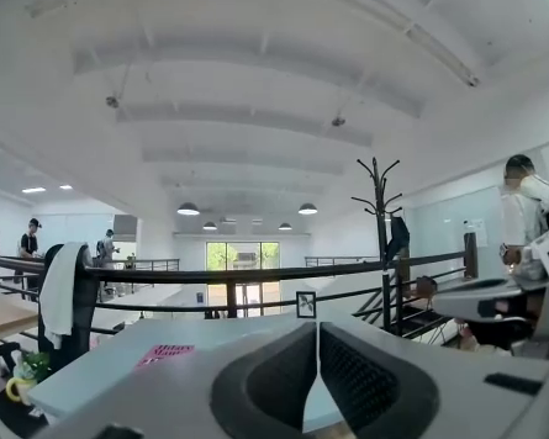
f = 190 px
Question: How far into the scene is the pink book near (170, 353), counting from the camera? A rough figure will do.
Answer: 0.6m

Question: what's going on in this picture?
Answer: it's a wide view from a robot's wrist or hand-held gripper over a pale table in a bright white room with dark railings, hanging lamps, a black coat rack and a few people standing around.

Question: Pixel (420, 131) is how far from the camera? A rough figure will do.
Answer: 2.7m

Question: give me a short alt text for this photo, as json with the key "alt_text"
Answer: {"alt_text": "black gripper fingers over a pale table with a pink item on it, in a large white room with dark railings, a coat rack and people in the background"}

